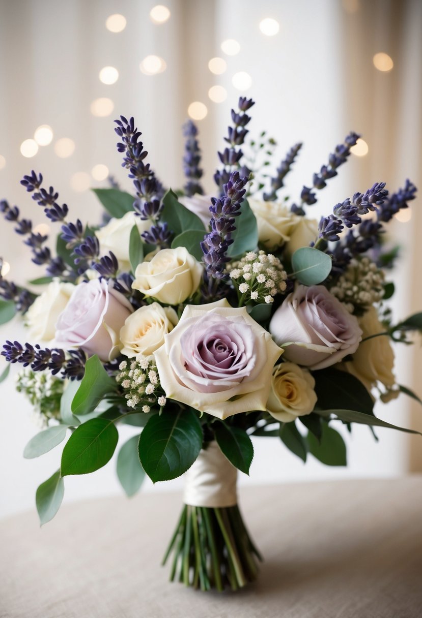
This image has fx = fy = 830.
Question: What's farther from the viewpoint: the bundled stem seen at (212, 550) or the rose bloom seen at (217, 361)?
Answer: the bundled stem

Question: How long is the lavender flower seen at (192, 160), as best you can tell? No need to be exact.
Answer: 6 cm

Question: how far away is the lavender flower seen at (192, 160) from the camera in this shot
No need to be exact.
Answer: 65 cm

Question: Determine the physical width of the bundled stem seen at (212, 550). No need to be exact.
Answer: 7 cm

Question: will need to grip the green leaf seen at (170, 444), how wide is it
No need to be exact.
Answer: 4 cm

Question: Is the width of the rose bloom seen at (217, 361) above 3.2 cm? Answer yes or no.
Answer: yes

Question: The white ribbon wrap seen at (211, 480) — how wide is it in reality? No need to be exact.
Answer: 4 cm

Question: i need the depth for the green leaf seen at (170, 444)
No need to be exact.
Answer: 54 cm

